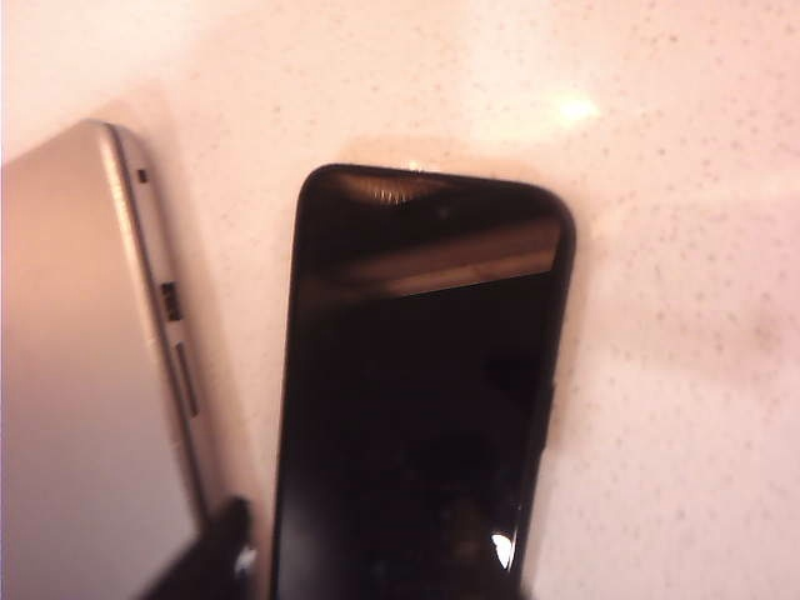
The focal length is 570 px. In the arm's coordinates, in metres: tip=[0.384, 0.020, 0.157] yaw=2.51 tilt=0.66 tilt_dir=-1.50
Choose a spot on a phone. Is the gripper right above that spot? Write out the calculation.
Phone: pixel (418, 389)
Going straight down, the gripper lands at: (476, 430)
Gap right in the image ≈ -0.016 m
Gap up in the image ≈ 0.009 m
Image right, in the arm's axes = (cos(yaw), sin(yaw)) = (cos(2.51), sin(2.51)) = (-0.807, 0.590)
Image up, in the arm's axes = (-sin(yaw), cos(yaw)) = (-0.590, -0.807)
Move = gap right × image right + gap up × image up = -0.016 × (-0.807, 0.590) + 0.009 × (-0.590, -0.807) = (0.008, -0.017) m
New position = tip + move = (0.384, 0.020) + (0.008, -0.017) = (0.392, 0.003) m
Length of the move = √(0.008² + (-0.017)²) = 0.019 m
Lined up (within 0.02 m)? 0.019 < 0.02, so yes
